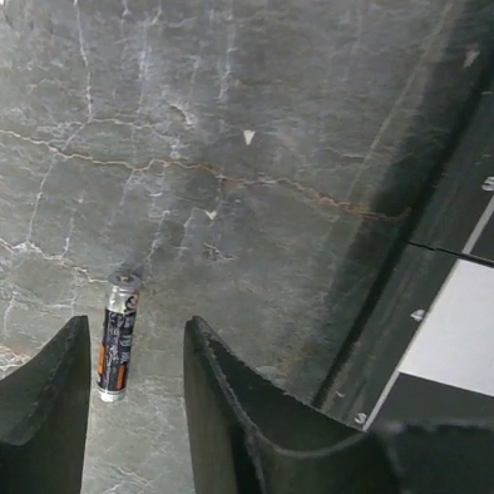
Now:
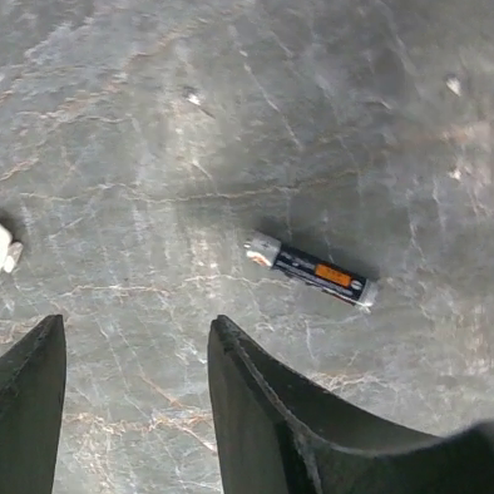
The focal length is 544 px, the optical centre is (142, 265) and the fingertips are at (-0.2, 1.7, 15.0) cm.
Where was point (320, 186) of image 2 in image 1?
[91, 164]
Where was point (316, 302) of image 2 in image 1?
[32, 278]
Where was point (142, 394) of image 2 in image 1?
out of view
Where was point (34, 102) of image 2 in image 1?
out of view
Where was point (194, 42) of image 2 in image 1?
out of view
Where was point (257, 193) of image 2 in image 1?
[22, 139]
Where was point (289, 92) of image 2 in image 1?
[105, 50]
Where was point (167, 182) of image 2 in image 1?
out of view
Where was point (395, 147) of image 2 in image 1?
[175, 163]
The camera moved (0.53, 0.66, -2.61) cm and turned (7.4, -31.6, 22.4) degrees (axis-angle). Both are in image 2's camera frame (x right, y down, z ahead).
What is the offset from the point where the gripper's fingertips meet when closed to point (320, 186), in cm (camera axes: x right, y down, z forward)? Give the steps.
In image 1: (91, 164)
Lens distortion: small
Without the rotation = (91, 164) rotated by (-7.4, 31.6, -22.4) degrees = (375, 196)
Shift in x = 375 − 320 = 55 px
Pixels from centre = 375 − 142 = 233 px
Depth = (focal length × move right − pixels from centre × move ahead) ÷ shift = (544 × 0.53 − 233 × (-2.61)) ÷ 55 = (288.32 − (-608.13)) ÷ 55 = 896.45 ÷ 55 = 16.3 cm
Right of the camera = (x − centre x) × depth ÷ focal length = (320 − 142) × 16.3 ÷ 544 = 5.3 cm
Down from the camera = (y − centre y) × depth ÷ focal length = (186 − 265) × 16.3 ÷ 544 = -2.4 cm
From the fingertips = (right, down, depth) − fingertips = (5.3, -2.4, 16.3) − (-0.2, 1.7, 15.0) = (5.5, -4.1, 1.3) cm
Would closing now pinch that exact spot? no
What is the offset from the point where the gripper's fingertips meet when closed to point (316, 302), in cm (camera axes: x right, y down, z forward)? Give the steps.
In image 1: (32, 278)
Lens distortion: small
Without the rotation = (32, 278) rotated by (-7.4, 31.6, -22.4) degrees = (364, 333)
Shift in x = 364 − 316 = 48 px
Pixels from centre = 364 − 142 = 222 px
Depth = (focal length × move right − pixels from centre × move ahead) ÷ shift = (544 × 0.53 − 222 × (-2.61)) ÷ 48 = (288.32 − (-579.42)) ÷ 48 = 867.74 ÷ 48 = 18.1 cm
Right of the camera = (x − centre x) × depth ÷ focal length = (316 − 142) × 18.1 ÷ 544 = 5.8 cm
Down from the camera = (y − centre y) × depth ÷ focal length = (302 − 265) × 18.1 ÷ 544 = 1.2 cm
From the fingertips = (right, down, depth) − fingertips = (5.8, 1.2, 18.1) − (-0.2, 1.7, 15.0) = (6.0, -0.5, 3.1) cm
Would closing now pinch that exact spot? no
